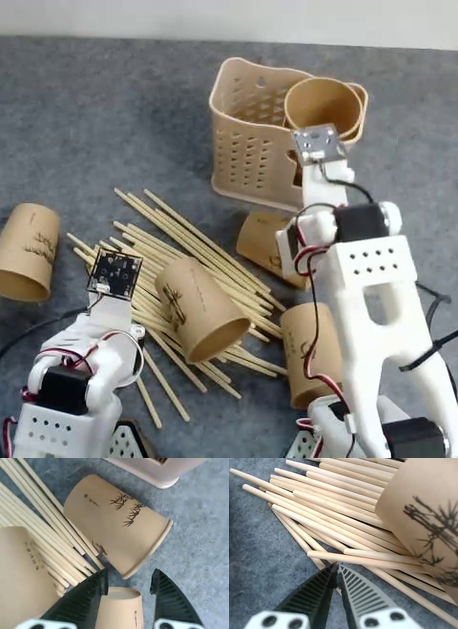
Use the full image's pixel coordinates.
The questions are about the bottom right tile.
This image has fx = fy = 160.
**Question:** Not the pixel distance, the real one: how far is point 432,611 from the chopsticks at 329,511? Roughly is fine.
**Answer:** About 11 cm apart.

**Question:** What's the camera depth reading for point 339,482? Roughly is fine.
**Answer:** 13 cm from the camera.

**Question:** please estimate depth for the chopsticks at 329,511
Roughly is fine.
**Answer:** It's 13 cm away.

**Question:** Give the depth of point 287,568 relative to the camera. Roughly is fine.
**Answer:** It's about 14 cm away.

**Question:** How distant is point 339,482 from point 296,623? Roughly is fine.
**Answer:** My estimate is 11 cm.

**Question:** Estimate the camera's range to point 392,622. Roughly is fine.
**Answer:** 7 cm or so.

**Question:** Depth estimate for point 327,467, please. Roughly is fine.
**Answer:** Looks like 14 cm.

**Question:** Which of point 432,611 and point 296,623 is at the front, depth-wise?
**Answer:** Point 296,623, by the look of it.

